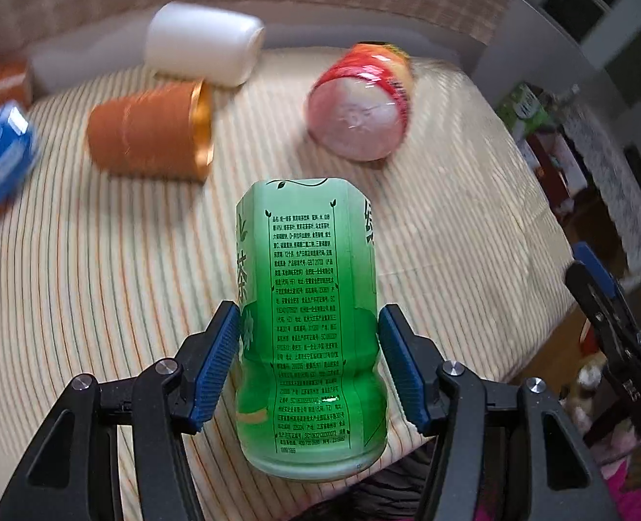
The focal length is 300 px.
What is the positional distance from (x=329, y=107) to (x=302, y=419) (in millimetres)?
203

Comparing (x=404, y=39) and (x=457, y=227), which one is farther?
(x=404, y=39)

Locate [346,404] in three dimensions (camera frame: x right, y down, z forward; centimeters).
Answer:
(1.0, 5.3, 10.2)

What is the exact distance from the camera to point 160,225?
0.189 meters

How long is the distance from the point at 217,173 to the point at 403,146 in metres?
0.184

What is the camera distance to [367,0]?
0.257 m

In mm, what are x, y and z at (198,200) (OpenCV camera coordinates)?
(-88, -43, 202)

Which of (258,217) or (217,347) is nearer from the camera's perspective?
(217,347)

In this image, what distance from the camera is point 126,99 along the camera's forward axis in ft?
0.483

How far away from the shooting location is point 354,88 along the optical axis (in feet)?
0.607

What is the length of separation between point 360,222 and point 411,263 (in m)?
0.131

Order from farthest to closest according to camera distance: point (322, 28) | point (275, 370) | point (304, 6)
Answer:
point (322, 28)
point (304, 6)
point (275, 370)

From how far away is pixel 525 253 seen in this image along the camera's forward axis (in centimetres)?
28.9

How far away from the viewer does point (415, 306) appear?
0.229 metres

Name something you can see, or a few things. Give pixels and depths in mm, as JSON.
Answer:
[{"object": "green tea cup", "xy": [310, 315], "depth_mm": 112}, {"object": "red noodle cup", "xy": [362, 102], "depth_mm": 191}, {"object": "orange cup", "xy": [149, 134], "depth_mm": 149}, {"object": "white cup", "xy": [203, 44], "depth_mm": 185}]

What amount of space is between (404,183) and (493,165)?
0.160 metres

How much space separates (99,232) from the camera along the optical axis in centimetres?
17.1

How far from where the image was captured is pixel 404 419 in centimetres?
19.6
